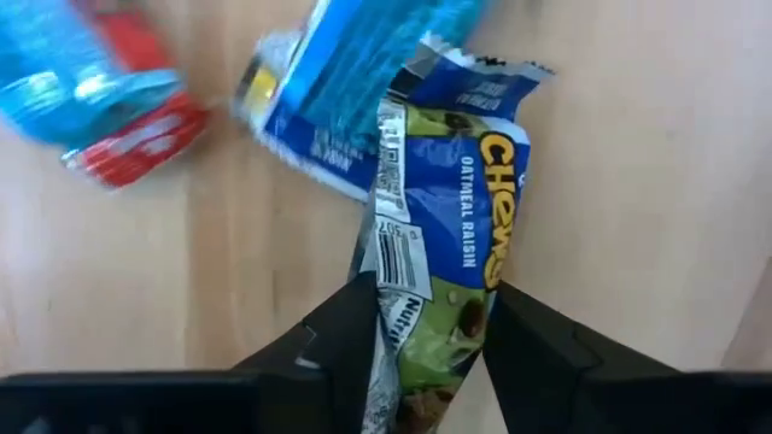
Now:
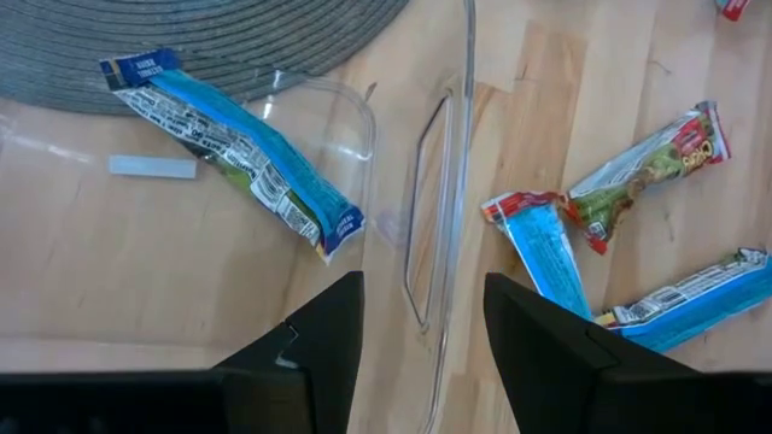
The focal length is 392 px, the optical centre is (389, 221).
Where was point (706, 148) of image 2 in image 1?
out of view
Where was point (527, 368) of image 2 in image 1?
on the gripper
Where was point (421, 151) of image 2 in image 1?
out of view
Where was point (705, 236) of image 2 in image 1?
out of view
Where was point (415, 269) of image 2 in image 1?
out of view
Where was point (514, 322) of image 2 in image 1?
on the gripper
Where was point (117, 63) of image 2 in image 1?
out of view
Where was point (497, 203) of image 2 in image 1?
out of view
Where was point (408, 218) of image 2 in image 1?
out of view
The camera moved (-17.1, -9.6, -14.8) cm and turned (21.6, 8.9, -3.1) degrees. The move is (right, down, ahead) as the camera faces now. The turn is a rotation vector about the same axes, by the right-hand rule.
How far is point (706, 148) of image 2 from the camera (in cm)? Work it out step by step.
In image 1: out of view, so can't triangulate
Estimated depth ≈ 24.0 cm
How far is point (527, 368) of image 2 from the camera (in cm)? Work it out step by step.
In image 1: it moves with the camera, so can't triangulate
Estimated depth ≈ 8.0 cm
